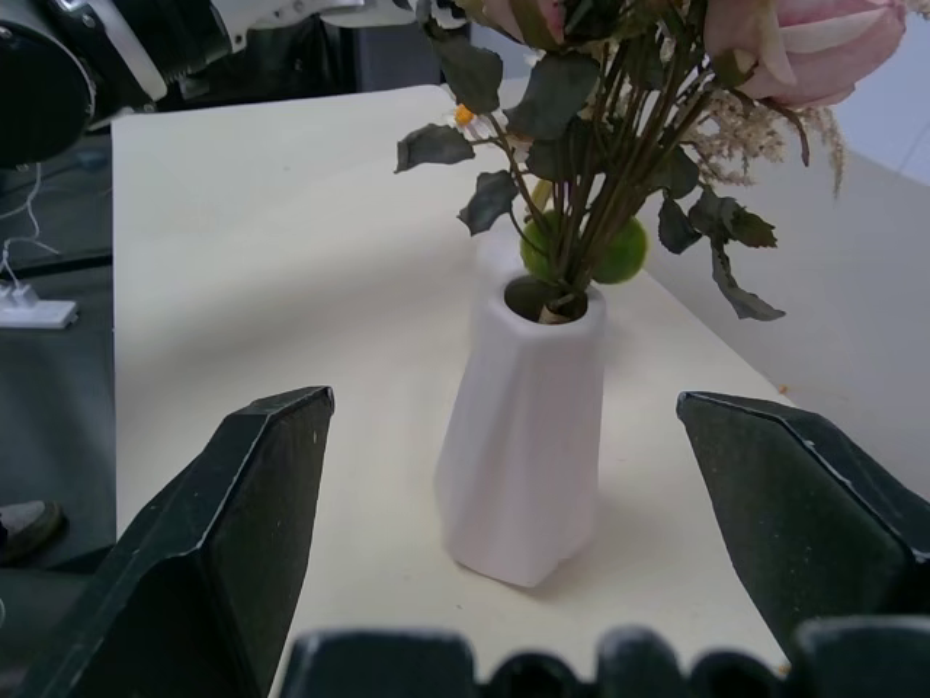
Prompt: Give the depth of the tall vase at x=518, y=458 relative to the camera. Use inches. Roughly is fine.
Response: 9 inches

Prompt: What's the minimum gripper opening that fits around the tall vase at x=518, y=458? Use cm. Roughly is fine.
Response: 6 centimetres

